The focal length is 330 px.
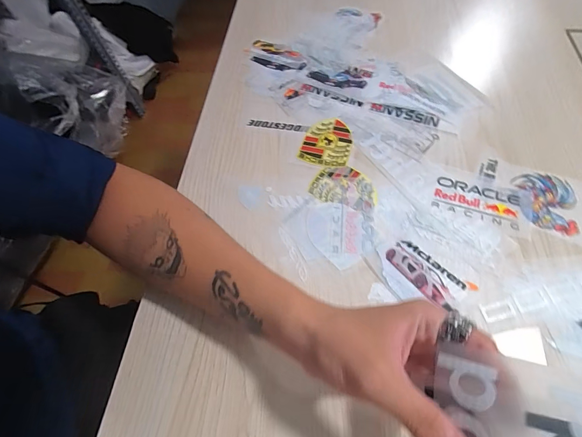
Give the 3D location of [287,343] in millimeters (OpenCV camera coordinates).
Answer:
(-2, 86, 227)

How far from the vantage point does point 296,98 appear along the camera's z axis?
0.433 metres

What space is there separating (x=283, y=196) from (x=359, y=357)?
0.690 ft

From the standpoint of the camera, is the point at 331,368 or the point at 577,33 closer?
the point at 331,368

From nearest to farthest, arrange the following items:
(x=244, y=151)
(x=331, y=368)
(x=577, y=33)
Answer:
(x=331, y=368) < (x=244, y=151) < (x=577, y=33)

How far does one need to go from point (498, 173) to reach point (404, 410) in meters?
0.293

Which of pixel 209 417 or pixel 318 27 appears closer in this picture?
pixel 209 417

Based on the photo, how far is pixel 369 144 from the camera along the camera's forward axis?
389mm

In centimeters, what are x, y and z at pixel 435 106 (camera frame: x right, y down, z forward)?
(18.7, -14.5, 40.3)

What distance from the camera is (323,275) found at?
0.318 metres

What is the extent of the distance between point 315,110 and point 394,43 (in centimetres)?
17.6

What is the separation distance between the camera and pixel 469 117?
0.387 metres

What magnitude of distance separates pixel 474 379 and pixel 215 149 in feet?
1.146

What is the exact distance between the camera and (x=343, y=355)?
0.195m

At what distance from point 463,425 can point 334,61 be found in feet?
1.466

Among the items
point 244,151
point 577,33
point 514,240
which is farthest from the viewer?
point 577,33

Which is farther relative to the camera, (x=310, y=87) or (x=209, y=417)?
(x=310, y=87)

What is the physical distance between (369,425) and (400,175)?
24.8 cm

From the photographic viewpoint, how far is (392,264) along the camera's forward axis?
31.2 cm

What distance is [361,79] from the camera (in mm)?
437

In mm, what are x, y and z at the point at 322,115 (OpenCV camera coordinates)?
(42, -133, 417)

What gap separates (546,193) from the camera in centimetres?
32.9

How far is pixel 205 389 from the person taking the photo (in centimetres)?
28.1
